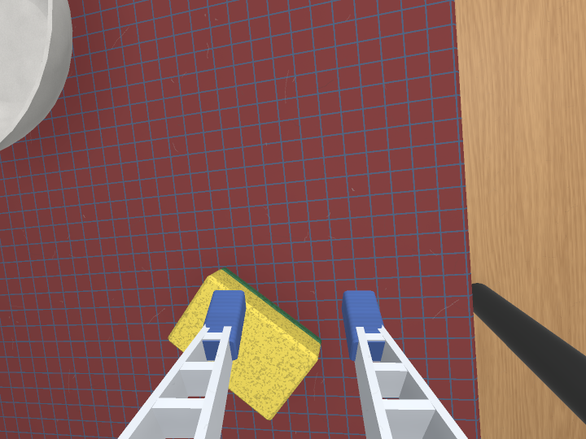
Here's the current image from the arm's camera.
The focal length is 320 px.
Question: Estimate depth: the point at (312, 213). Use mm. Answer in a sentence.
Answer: From the lens, the point at (312, 213) is about 217 mm away.

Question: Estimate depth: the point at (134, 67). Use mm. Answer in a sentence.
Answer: From the lens, the point at (134, 67) is about 233 mm away.

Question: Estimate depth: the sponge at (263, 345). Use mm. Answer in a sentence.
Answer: From the lens, the sponge at (263, 345) is about 203 mm away.

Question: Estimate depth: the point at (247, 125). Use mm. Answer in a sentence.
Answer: From the lens, the point at (247, 125) is about 220 mm away.

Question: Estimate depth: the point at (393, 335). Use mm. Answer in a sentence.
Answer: From the lens, the point at (393, 335) is about 214 mm away.

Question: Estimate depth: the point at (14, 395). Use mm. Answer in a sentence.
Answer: From the lens, the point at (14, 395) is about 281 mm away.

